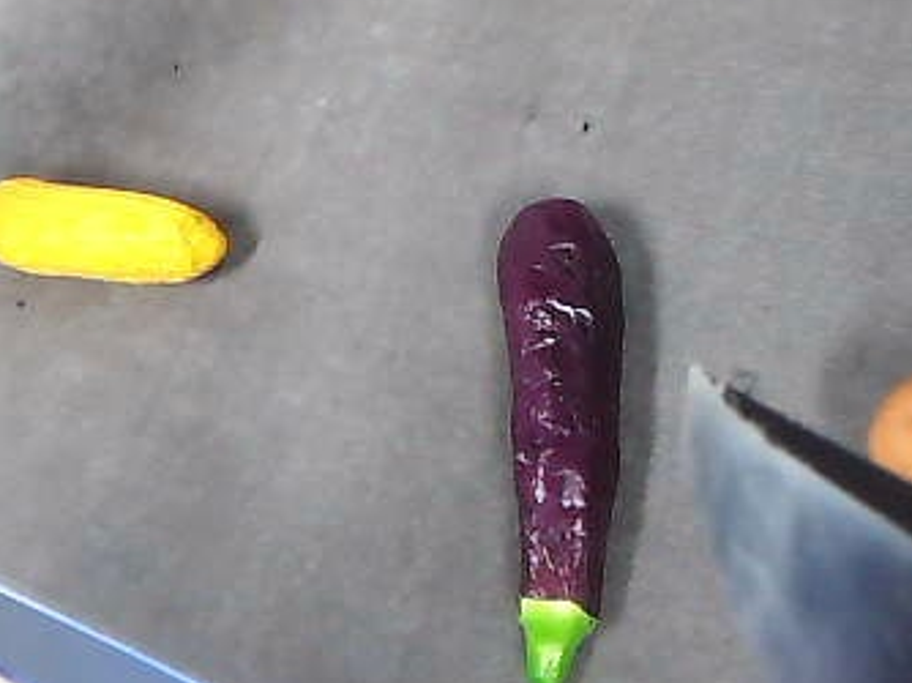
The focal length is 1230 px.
hand lateral shift for the yellow corn cob	105 millimeters to the left
estimated depth of the yellow corn cob	553 millimeters
the eggplant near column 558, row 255 forward distance from tips along the approach axis	284 millimeters
the eggplant left-right offset from the jaws	101 millimeters to the right
